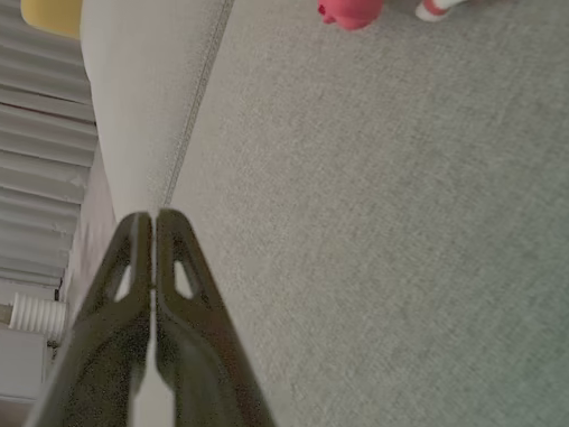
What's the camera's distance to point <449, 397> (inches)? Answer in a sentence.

The estimated depth of point <449, 397> from the camera is 6.6 inches.

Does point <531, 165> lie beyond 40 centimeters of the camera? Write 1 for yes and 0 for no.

0

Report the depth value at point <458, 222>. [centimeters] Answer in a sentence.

In this image, the depth of point <458, 222> is roughly 17.3 centimeters.

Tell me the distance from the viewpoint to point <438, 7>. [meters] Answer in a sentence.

In camera coordinates, point <438, 7> has a depth of 0.176 meters.

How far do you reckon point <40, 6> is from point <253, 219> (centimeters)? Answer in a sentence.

The distance from point <40, 6> to point <253, 219> is 280.8 centimeters.

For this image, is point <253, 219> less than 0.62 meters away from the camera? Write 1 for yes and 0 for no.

1

